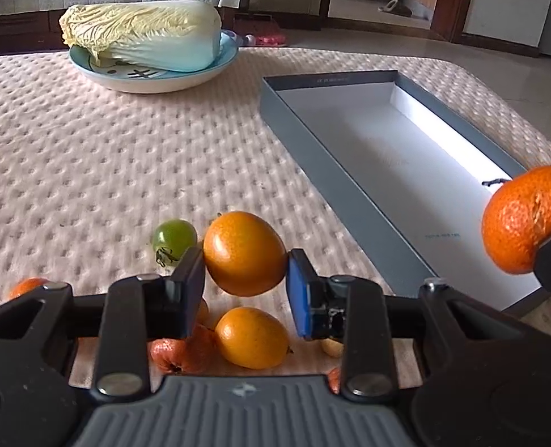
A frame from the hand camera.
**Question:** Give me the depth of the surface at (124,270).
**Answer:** About 10.1 inches.

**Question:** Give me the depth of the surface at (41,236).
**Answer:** About 10.4 inches.

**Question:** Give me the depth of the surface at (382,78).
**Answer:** About 17.8 inches.

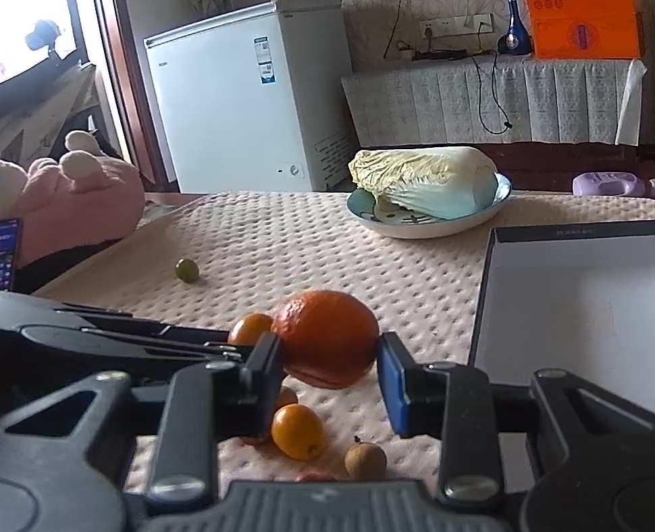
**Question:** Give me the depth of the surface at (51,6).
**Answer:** About 80.8 inches.

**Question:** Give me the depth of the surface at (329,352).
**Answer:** About 5.5 inches.

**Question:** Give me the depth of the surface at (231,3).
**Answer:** About 99.7 inches.

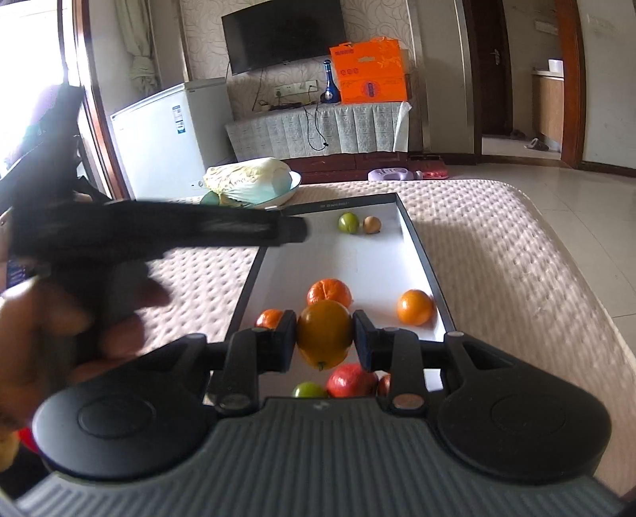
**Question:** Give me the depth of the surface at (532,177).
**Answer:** About 67.5 inches.

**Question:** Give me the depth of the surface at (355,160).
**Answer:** About 70.5 inches.

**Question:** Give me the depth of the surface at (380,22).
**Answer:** About 62.9 inches.

